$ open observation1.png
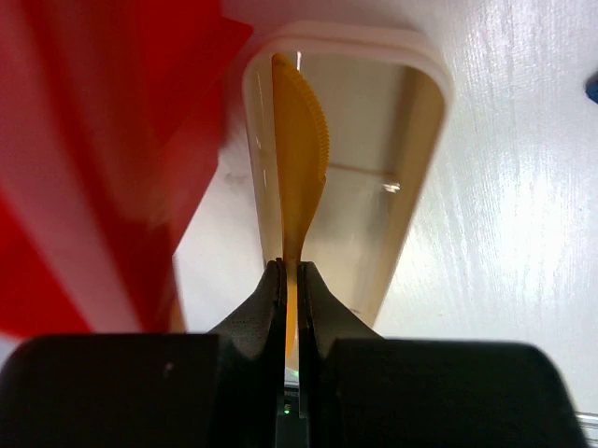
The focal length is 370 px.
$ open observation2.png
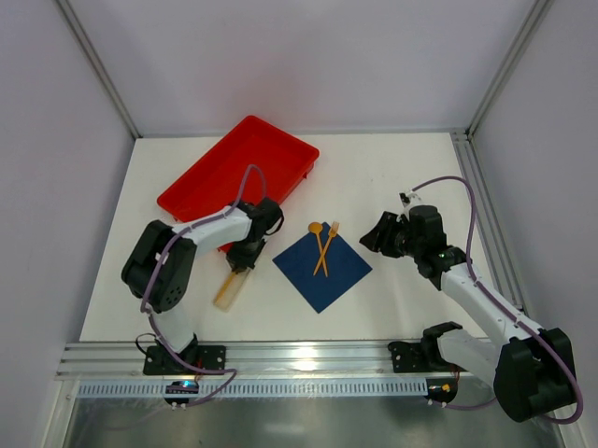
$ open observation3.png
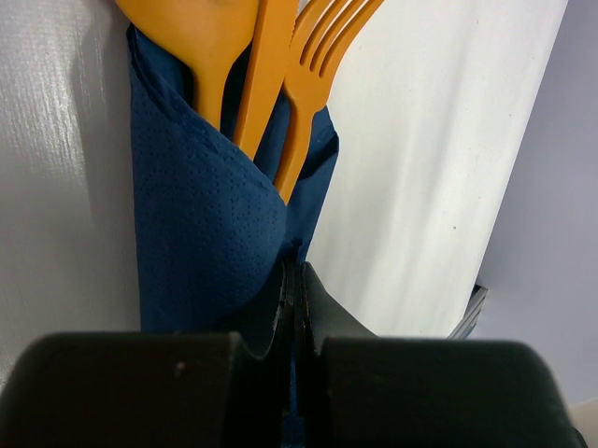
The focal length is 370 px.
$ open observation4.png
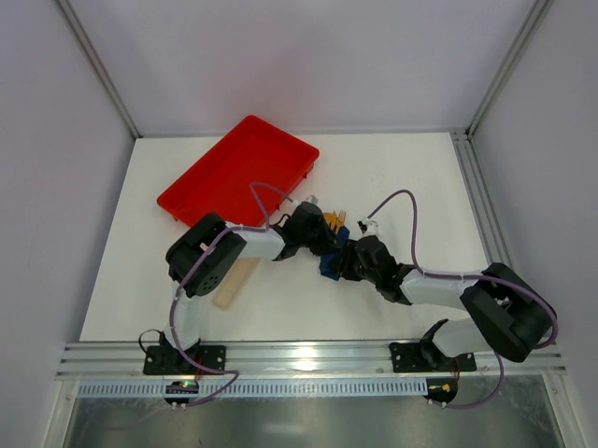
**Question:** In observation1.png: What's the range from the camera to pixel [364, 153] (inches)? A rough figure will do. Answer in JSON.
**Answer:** {"result_in": 4}

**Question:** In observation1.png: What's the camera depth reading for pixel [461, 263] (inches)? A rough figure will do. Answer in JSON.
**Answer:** {"result_in": 6}

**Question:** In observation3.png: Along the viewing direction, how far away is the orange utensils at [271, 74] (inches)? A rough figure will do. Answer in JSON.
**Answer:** {"result_in": 4}

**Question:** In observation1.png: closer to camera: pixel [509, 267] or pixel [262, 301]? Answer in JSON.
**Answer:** {"result": "pixel [262, 301]"}

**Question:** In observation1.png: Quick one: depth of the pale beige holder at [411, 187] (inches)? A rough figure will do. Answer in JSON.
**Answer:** {"result_in": 5}

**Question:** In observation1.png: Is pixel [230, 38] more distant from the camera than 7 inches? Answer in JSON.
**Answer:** {"result": false}

